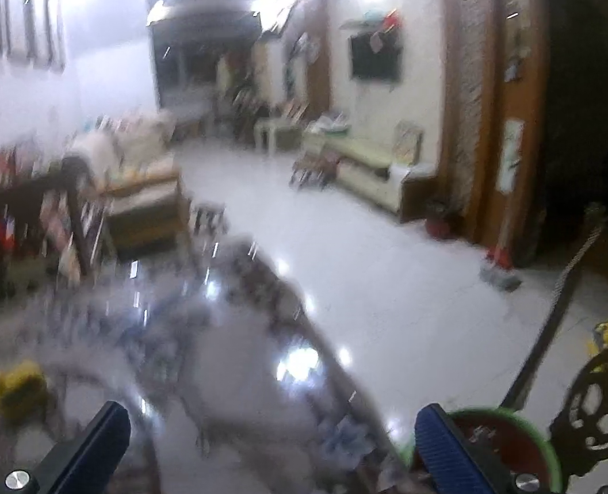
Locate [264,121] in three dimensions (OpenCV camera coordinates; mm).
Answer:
(-520, -1812, 4836)

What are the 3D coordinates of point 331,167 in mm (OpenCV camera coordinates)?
(284, -807, 3521)

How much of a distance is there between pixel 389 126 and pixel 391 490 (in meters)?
3.296

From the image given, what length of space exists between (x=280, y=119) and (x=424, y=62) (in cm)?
267.1

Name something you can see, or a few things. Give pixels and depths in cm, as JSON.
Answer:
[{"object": "green trash bin", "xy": [510, 442], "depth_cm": 40.8}]

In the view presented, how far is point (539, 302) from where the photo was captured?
180.2 cm

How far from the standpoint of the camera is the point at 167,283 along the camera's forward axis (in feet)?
1.963

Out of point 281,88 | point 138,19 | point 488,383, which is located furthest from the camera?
point 281,88

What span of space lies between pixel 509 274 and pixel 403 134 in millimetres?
1590

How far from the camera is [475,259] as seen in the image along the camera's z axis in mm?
2232

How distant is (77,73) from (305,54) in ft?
8.999

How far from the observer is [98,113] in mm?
3125

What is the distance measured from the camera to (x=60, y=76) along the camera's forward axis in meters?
2.228

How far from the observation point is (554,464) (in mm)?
328

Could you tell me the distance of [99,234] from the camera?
168.4cm

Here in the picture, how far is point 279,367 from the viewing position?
422mm

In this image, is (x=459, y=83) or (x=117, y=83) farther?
(x=117, y=83)

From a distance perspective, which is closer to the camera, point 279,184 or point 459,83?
point 459,83
